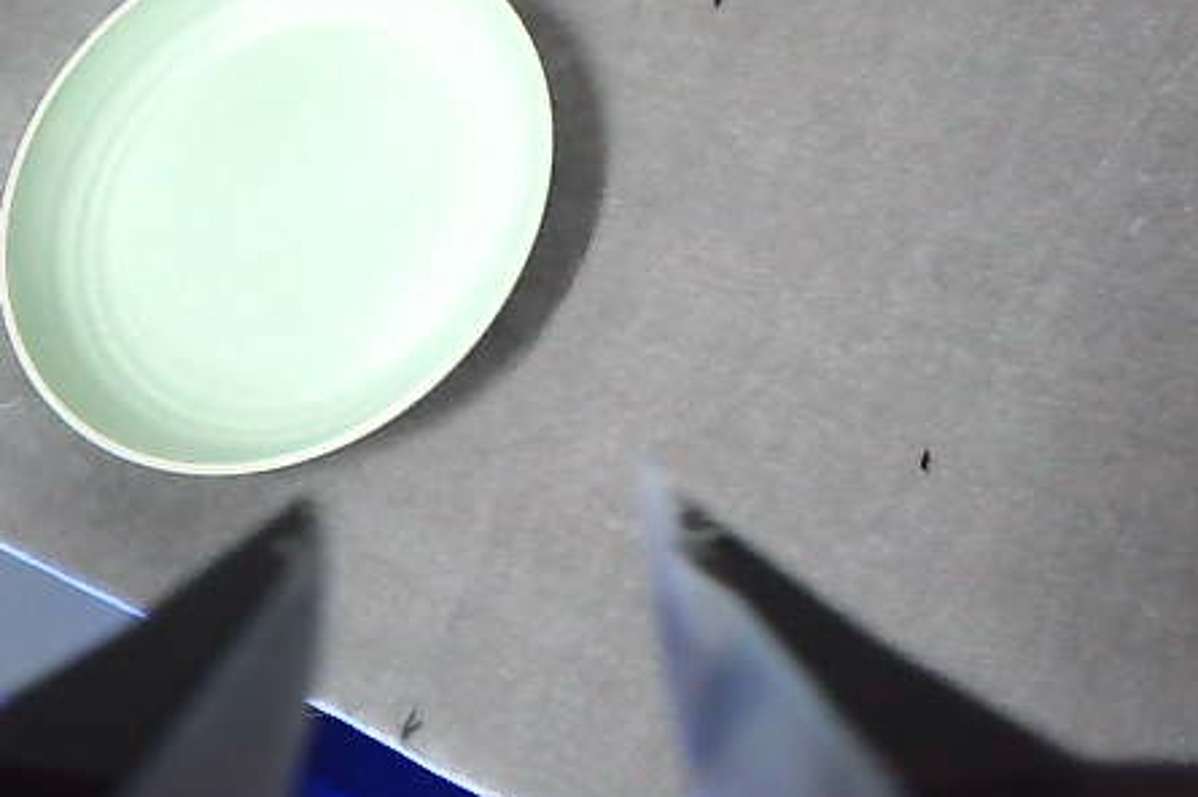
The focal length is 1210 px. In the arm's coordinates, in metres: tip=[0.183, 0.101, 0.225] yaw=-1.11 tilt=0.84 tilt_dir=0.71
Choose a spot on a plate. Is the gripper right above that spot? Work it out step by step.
Plate: at (273, 205)
Going straight down, the gripper lands at: (701, 718)
Offset right in the picture ≈ -0.133 m
Offset up in the picture ≈ 0.166 m
Picture right, in the arm's axes = (cos(yaw), sin(yaw)) = (cos(-1.11), sin(-1.11)) = (0.445, -0.896)
Picture up, in the arm's axes = (-sin(yaw), cos(yaw)) = (0.896, 0.445)
Move = offset right × picture right + offset up × picture up = -0.133 × (0.445, -0.896) + 0.166 × (0.896, 0.445) = (0.090, 0.193) m
Goal = tip + move = (0.183, 0.101) + (0.090, 0.193) = (0.273, 0.294) m
Length of the move = √(0.090² + 0.193²) = 0.213 m
Lined up (within 0.02 m)? 0.213 ≥ 0.02, so no
